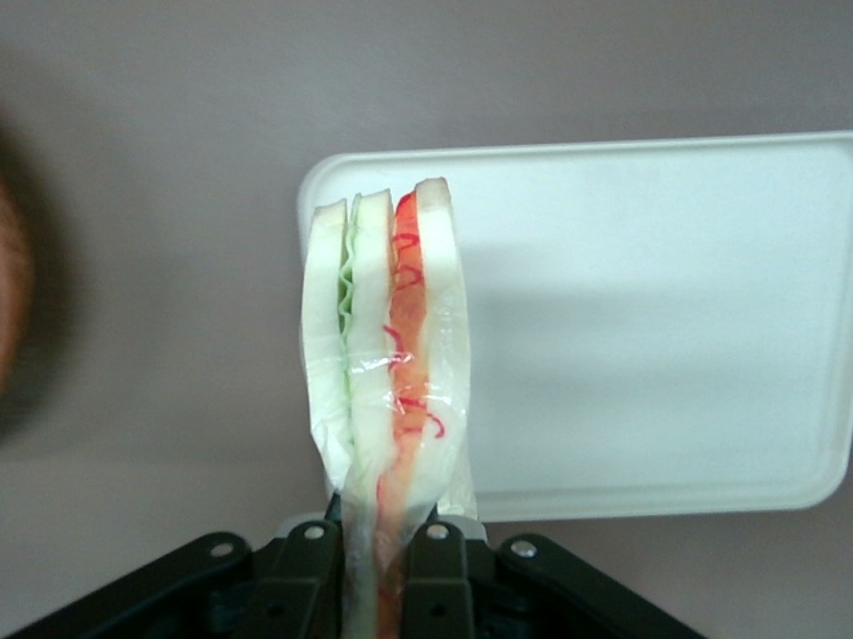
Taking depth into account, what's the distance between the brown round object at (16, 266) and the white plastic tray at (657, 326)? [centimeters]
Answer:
41.0 cm
